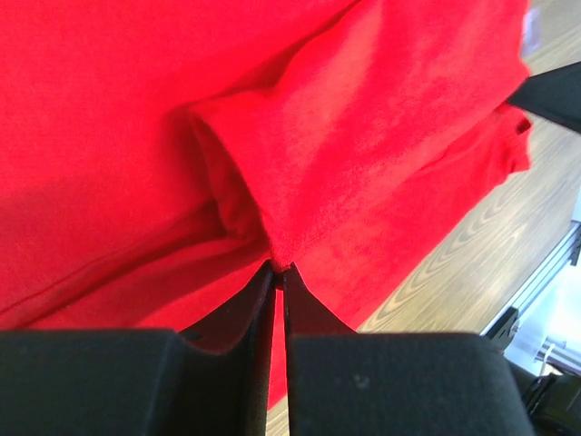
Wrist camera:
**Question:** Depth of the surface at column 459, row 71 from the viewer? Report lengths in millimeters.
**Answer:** 168 millimeters

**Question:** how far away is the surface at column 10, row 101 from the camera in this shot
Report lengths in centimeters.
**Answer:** 9.4 centimeters

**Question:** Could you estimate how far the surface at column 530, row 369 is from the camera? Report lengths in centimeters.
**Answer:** 69.2 centimeters

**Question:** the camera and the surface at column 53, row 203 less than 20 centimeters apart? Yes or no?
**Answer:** yes

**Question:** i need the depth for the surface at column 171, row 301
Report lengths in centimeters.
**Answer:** 13.8 centimeters

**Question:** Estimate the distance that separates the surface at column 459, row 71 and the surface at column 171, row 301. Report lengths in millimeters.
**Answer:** 166 millimeters

